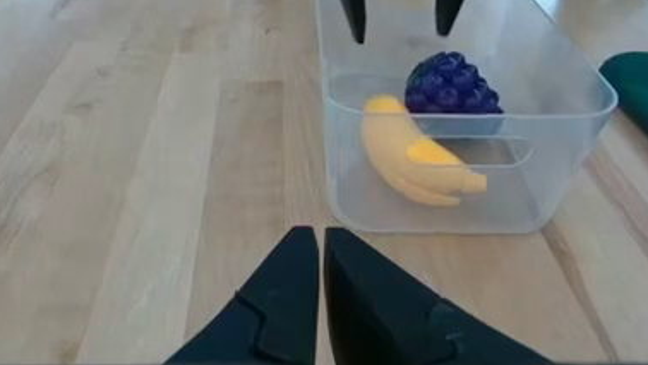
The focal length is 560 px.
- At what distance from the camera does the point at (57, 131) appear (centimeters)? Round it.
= 37
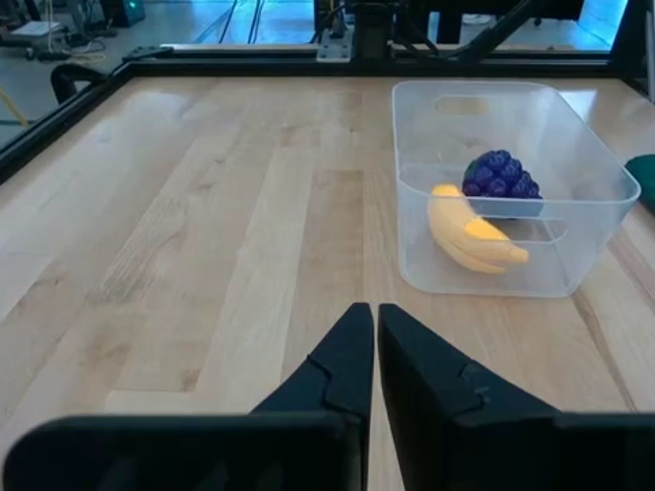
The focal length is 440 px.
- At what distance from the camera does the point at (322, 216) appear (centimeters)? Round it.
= 37
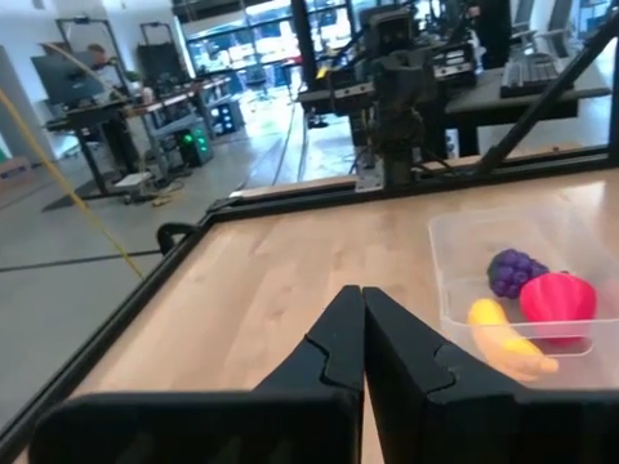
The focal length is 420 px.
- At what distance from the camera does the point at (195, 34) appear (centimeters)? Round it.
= 492
